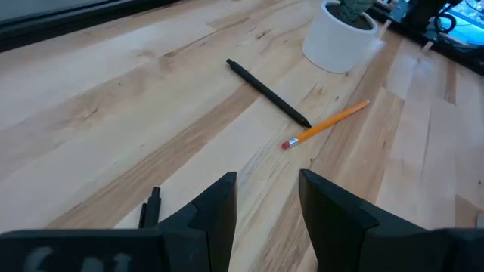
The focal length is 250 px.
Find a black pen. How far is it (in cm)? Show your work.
Position in the image: (243, 72)
Opposite edges: (226, 60), (310, 127)
Span in pixels = √((310 - 226)² + (127 - 60)²) = 107 px
Actual span ≈ 14.6 cm
Distance from the camera = focal length × actual span / span in pixels = 250 × 14.6 / 107 = 34.1 cm
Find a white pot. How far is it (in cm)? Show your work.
Position in the image: (336, 44)
Opposite edges: (311, 26), (367, 51)
Span in pixels = √((367 - 311)² + (51 - 26)²) = 61 px
Actual span ≈ 9.5 cm
Distance from the camera = focal length × actual span / span in pixels = 250 × 9.5 / 61 = 38.9 cm
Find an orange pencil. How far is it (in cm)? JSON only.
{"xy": [353, 109], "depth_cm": 34.7}
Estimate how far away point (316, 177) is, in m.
0.098
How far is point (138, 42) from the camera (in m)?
0.323
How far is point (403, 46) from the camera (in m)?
0.562
